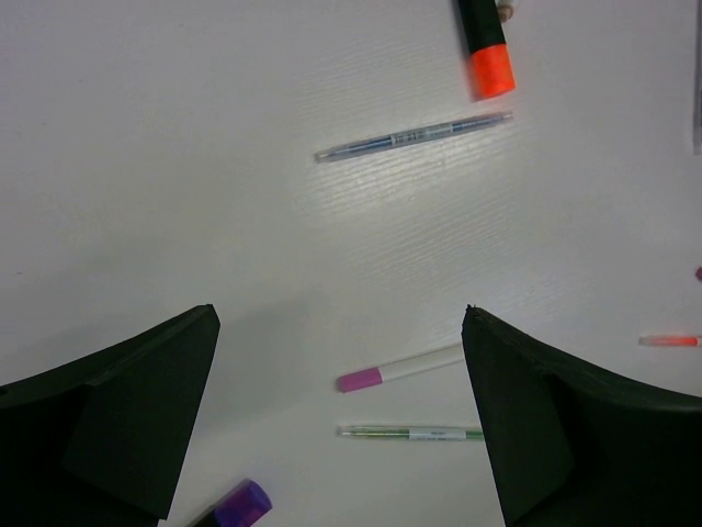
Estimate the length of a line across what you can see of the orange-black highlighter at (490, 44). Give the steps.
Actual size ~ 2.7 cm
Edge pixels: (467, 50), (505, 41)
Apparent size = sqrt((505 - 467)**2 + (50 - 41)**2) = 39 px
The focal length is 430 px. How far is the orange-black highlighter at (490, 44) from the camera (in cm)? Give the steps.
Distance from the camera = focal length * actual size / apparent size = 430 * 2.7 / 39 = 29.8 cm
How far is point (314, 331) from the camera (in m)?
0.313
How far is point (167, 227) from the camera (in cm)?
28.6
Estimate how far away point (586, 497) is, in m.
0.072
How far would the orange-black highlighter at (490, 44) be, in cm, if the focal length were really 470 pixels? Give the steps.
Distance from the camera = focal length * actual size / apparent size = 470 * 2.7 / 39 = 32.5 cm
